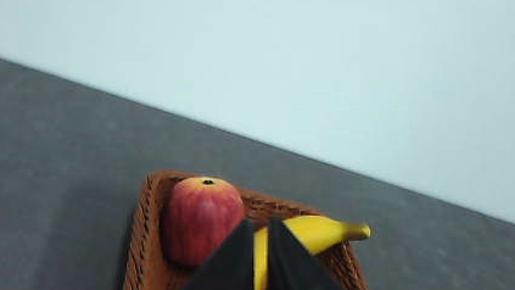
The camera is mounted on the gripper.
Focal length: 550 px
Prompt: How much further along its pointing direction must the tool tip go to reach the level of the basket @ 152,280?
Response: roughly 22.7 centimetres

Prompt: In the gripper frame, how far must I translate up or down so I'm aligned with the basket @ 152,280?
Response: 19.2 centimetres down

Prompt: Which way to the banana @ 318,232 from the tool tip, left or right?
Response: right

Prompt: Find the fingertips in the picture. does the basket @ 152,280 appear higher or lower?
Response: lower

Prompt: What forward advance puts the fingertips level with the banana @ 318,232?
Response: roughly 31.3 centimetres

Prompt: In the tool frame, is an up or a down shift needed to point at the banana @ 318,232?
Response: down

